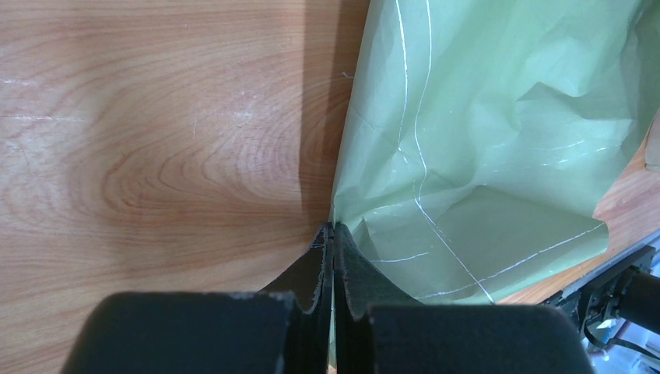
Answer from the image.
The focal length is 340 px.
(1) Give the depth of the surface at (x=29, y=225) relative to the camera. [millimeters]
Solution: Looks like 95 millimeters.
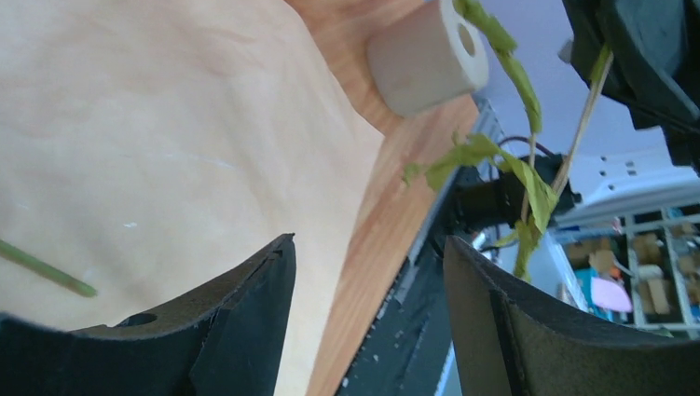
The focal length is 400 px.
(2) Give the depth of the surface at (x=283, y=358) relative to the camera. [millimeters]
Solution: Looks like 300 millimeters.
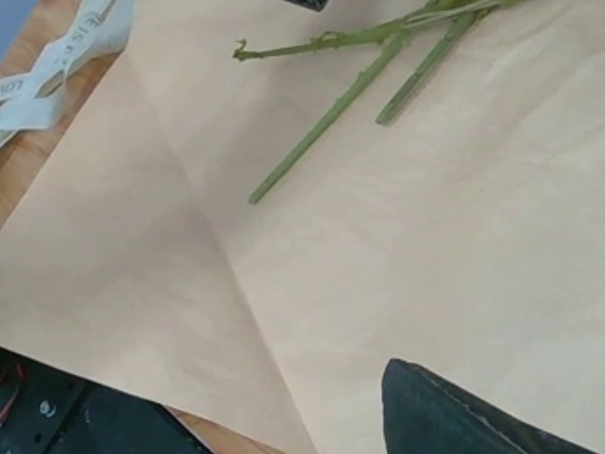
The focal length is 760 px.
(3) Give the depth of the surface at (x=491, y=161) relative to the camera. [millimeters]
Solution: Looks like 370 millimeters.
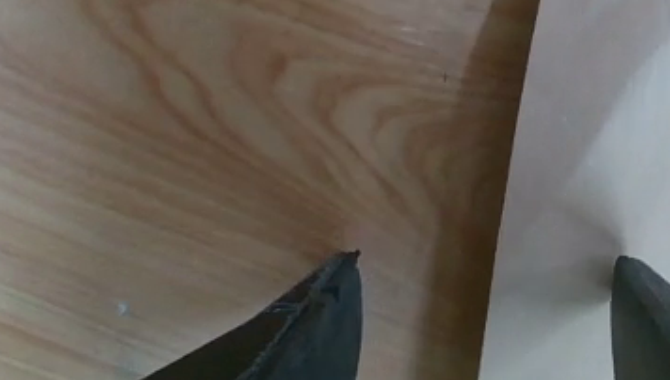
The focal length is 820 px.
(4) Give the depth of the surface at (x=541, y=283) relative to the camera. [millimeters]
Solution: Looks like 158 millimeters.
